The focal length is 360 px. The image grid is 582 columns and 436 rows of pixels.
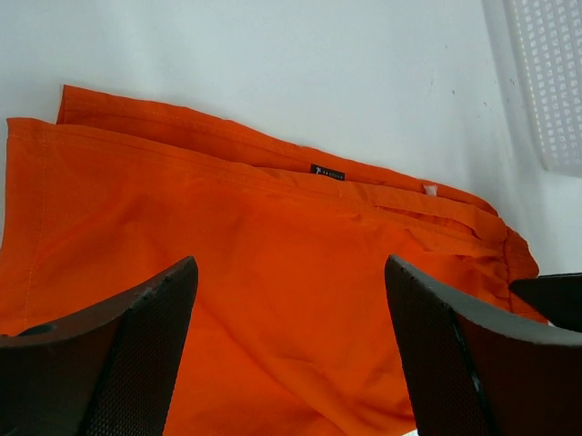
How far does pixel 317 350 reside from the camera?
31.5 centimetres

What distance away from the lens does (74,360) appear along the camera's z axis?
0.064 meters

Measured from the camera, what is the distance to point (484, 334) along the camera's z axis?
0.070m

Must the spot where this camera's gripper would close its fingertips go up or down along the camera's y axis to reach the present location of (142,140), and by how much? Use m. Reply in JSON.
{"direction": "up", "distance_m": 0.074}

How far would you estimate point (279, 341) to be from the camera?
11.81 inches

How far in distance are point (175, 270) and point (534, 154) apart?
0.525 m

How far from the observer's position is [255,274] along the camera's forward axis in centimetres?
29.5

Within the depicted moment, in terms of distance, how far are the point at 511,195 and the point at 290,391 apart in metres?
0.373

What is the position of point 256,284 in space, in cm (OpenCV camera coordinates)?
(-3.3, 5.6, 29.5)

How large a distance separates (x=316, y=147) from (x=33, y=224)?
0.773 ft

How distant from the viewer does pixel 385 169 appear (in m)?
0.354

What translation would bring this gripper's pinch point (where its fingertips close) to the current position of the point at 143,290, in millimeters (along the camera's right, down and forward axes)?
(-43, 4, -47)

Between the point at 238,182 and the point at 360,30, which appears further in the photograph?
the point at 360,30

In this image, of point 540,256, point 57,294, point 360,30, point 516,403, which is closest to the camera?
point 516,403

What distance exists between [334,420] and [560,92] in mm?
466

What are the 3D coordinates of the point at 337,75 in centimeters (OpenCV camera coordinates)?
(4.2, -14.4, 35.1)

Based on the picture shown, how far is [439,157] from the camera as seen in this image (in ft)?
1.332

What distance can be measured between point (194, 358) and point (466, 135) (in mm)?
389

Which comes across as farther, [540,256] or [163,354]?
[540,256]

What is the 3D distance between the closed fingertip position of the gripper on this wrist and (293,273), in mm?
163

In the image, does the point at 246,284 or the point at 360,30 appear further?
the point at 360,30

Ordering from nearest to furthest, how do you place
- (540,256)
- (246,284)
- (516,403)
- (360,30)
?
(516,403) → (246,284) → (360,30) → (540,256)

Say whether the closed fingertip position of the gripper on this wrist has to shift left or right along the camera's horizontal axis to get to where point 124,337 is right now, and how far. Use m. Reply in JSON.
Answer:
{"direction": "left", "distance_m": 0.040}

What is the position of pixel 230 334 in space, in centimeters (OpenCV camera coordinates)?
(-5.4, 9.7, 28.8)

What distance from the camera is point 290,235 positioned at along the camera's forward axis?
1.016 feet

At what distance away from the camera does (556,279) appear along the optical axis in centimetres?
33.1

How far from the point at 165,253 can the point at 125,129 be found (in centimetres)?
9.8
